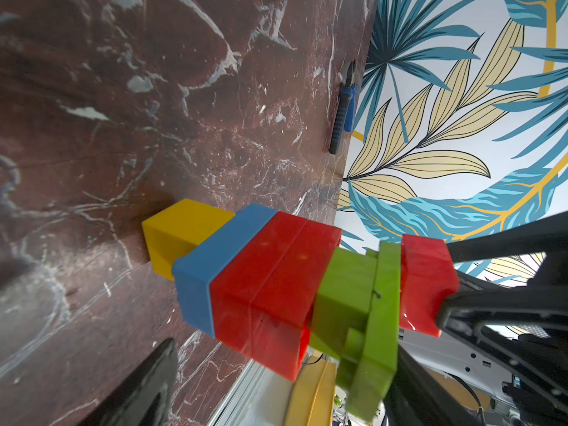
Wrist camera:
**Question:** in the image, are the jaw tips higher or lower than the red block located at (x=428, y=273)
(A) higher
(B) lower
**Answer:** (B)

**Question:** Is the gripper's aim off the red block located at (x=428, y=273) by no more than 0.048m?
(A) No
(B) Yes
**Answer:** (A)

